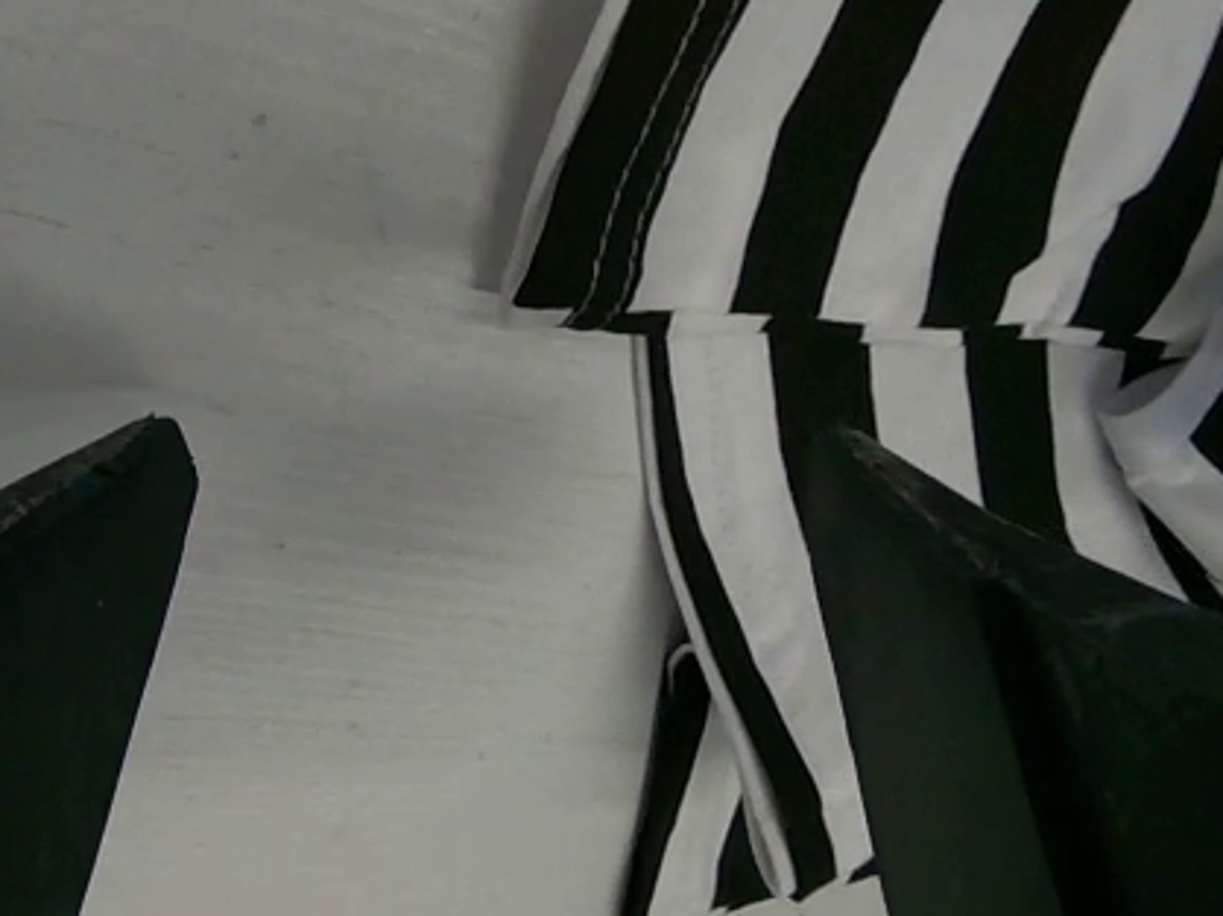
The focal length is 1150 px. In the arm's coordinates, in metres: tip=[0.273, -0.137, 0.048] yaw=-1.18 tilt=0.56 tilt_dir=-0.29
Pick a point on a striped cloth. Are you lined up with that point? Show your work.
Striped cloth: at (966, 86)
Going straight down, the gripper lands at: (425, 352)
Error right in the picture: about 0.091 m
Error up in the picture: about 0.034 m
Picture right, in the arm's axes = (cos(yaw), sin(yaw)) = (cos(-1.18), sin(-1.18)) = (0.381, -0.925)
Picture up, in the arm's axes = (-sin(yaw), cos(yaw)) = (0.925, 0.381)
Move = error right * picture right + error up * picture up = 0.091 * (0.381, -0.925) + 0.034 * (0.925, 0.381) = (0.066, -0.071) m
Goal = tip + move = (0.273, -0.137) + (0.066, -0.071) = (0.339, -0.208) m
Length of the move = sqrt(0.066^2 + (-0.071)^2) = 0.097 m
Lined up (within 0.02 m)? 0.097 >= 0.02, so no
